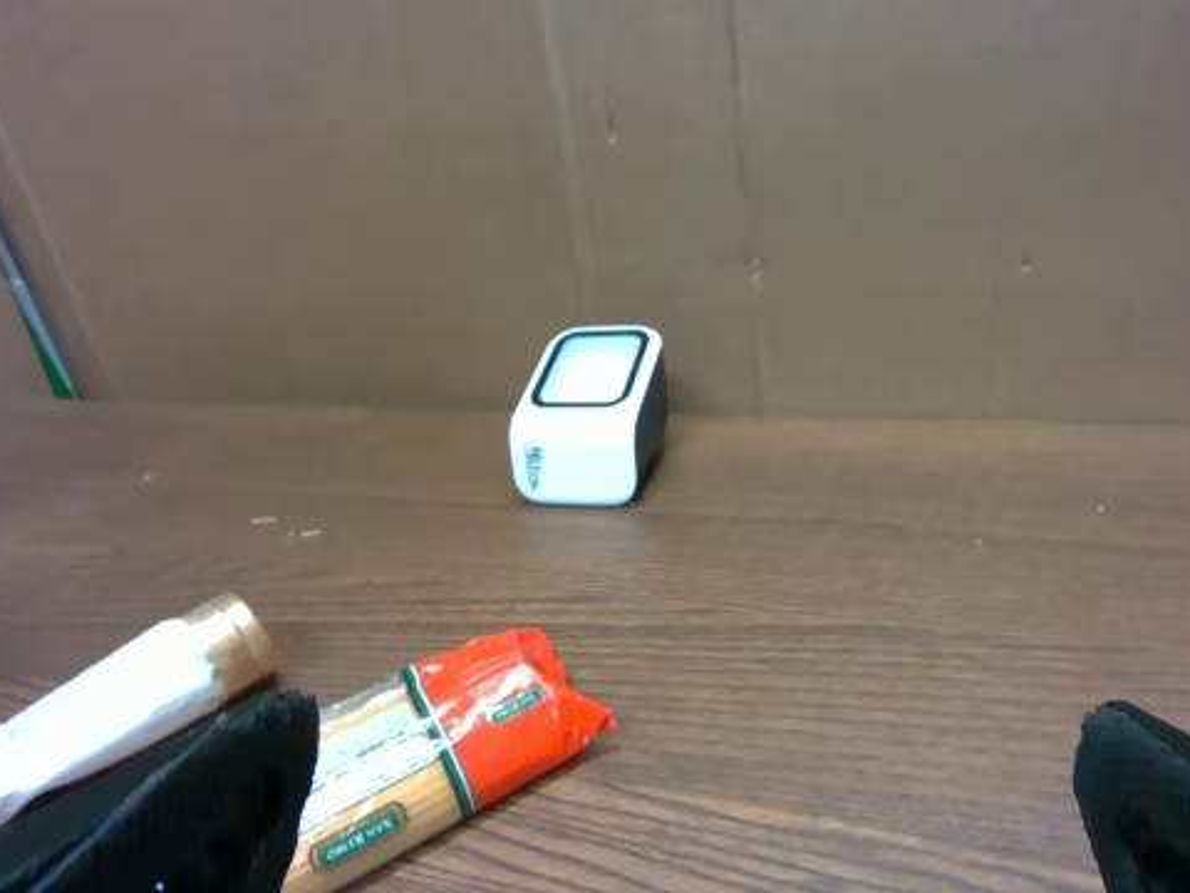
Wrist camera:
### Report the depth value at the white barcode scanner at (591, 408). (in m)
Estimated at 0.539 metres.

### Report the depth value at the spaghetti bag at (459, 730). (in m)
Estimated at 0.317 metres.

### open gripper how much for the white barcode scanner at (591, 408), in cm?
I'd put it at 10.6 centimetres.

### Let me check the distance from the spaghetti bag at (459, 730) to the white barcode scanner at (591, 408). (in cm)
26.2 centimetres

